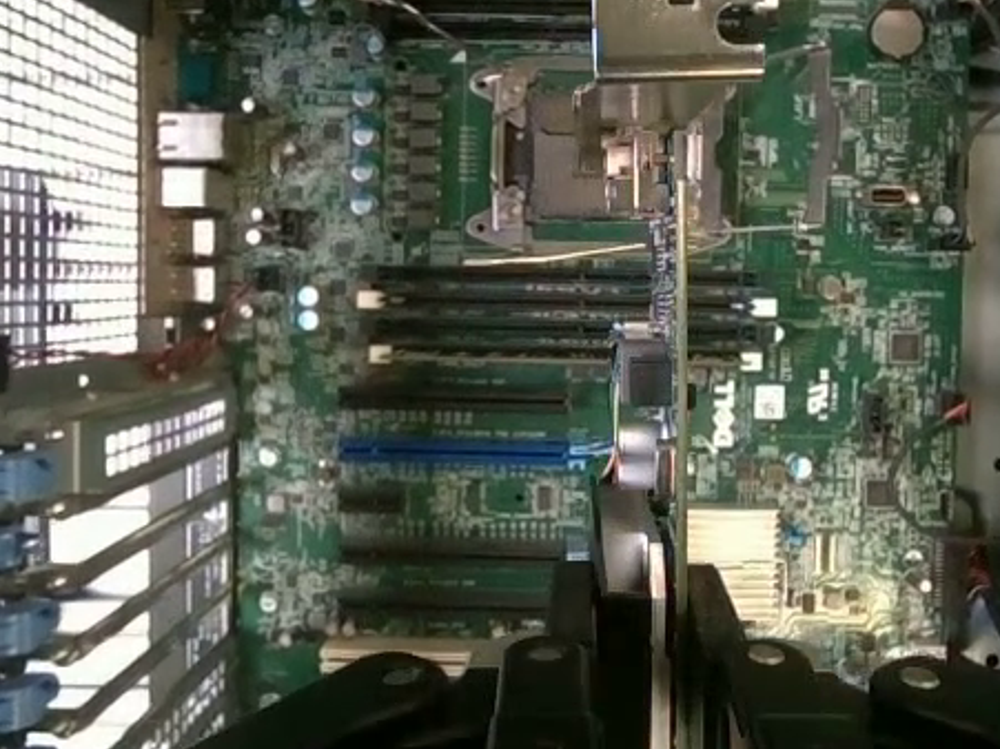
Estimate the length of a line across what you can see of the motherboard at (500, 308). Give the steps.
Real size: about 28.7 cm
Edge pixels: (220, 316), (958, 296)
Size in pixels = sqrt((958 - 220)^2 + (316 - 296)^2) = 738 px
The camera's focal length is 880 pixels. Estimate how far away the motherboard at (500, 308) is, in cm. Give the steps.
Distance from the camera = focal length * real size / size in pixels = 880 * 28.7 / 738 = 34.2 cm
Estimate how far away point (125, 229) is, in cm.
29.5
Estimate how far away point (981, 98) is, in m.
0.344
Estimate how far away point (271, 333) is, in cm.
34.4
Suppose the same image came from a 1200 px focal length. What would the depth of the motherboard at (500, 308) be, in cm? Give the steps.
Distance from the camera = focal length * real size / size in pixels = 1200 * 28.7 / 738 = 46.7 cm
